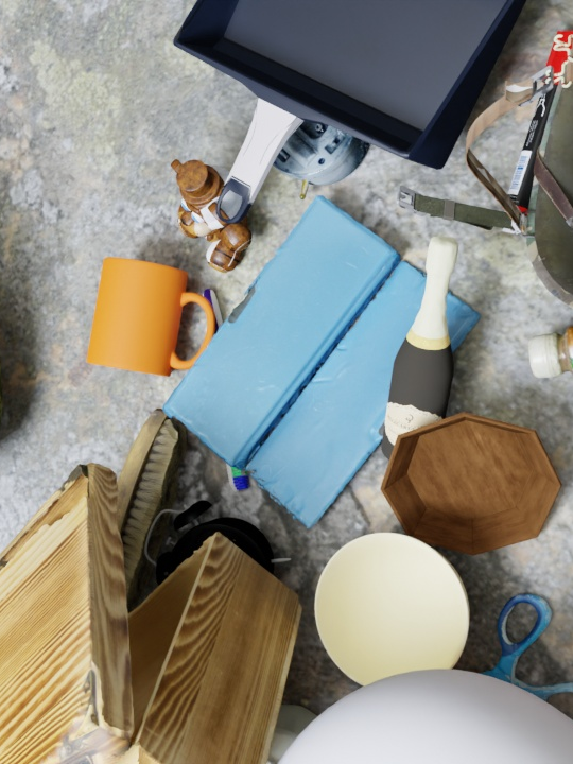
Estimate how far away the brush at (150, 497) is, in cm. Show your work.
Edges: (165, 413), (127, 605)
Actual size across the view: about 17.6 cm
Size in the image = sqrt((165 - 127)^2 + (605 - 413)^2) = 196 px
Focal length: about 970 px
Distance = focal length * actual size / size in the image = 970 * 17.6 / 196 = 87.1 cm
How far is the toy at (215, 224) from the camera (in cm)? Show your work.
Edges: (174, 160), (236, 266)
Actual size across the view: about 10.6 cm
Size in the image = sqrt((236 - 174)^2 + (266 - 160)^2) = 123 px
Distance = focal length * actual size / size in the image = 970 * 10.6 / 123 = 83.6 cm
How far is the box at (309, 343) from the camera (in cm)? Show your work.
Edges: (389, 244), (227, 465)
Actual size across the view: about 23.1 cm
Size in the image = sqrt((389 - 227)^2 + (465 - 244)^2) = 274 px
Distance = focal length * actual size / size in the image = 970 * 23.1 / 274 = 81.8 cm
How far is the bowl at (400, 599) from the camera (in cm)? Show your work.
Edges: (313, 608), (469, 609)
Actual size across the view: about 12.1 cm
Size in the image = sqrt((469 - 313)^2 + (609 - 608)^2) = 156 px
Distance = focal length * actual size / size in the image = 970 * 12.1 / 156 = 75.2 cm
